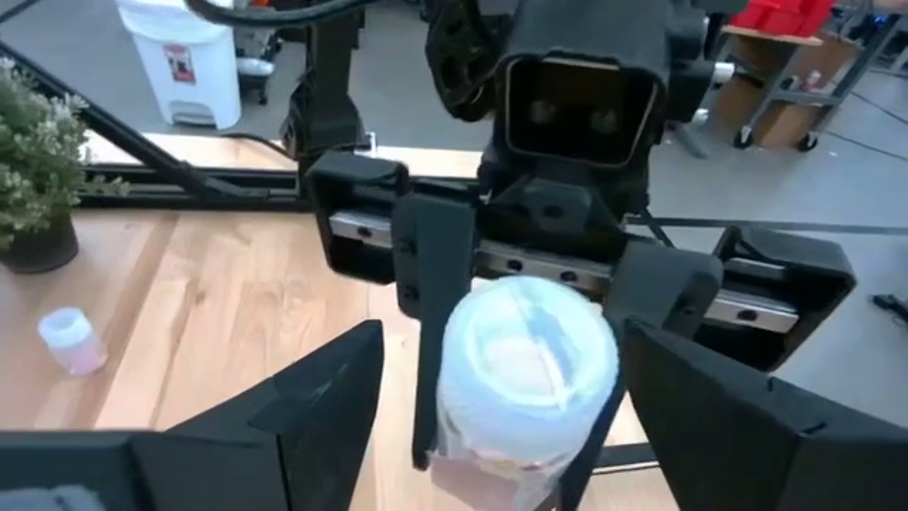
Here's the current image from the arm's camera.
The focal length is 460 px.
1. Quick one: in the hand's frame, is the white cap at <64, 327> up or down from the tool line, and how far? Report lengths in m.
Down 0.135 metres
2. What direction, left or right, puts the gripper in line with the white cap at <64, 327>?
Left
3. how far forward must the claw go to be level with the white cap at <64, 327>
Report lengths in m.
Around 0.245 metres
